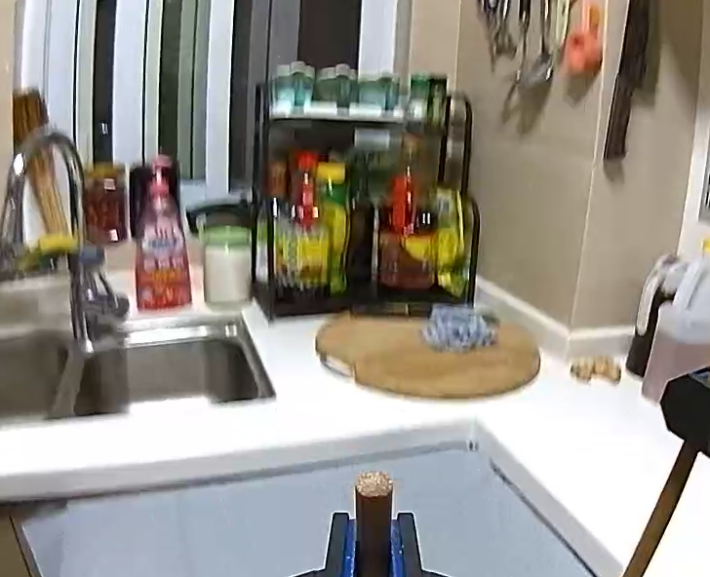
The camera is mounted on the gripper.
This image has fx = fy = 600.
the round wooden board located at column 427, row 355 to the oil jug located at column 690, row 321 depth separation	5.3 inches
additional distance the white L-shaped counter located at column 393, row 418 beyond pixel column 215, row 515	5.3 inches
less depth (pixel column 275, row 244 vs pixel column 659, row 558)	pixel column 659, row 558
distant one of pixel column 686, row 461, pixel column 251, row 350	pixel column 251, row 350
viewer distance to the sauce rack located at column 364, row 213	44.2 inches
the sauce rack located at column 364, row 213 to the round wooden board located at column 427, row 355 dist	13.9 inches
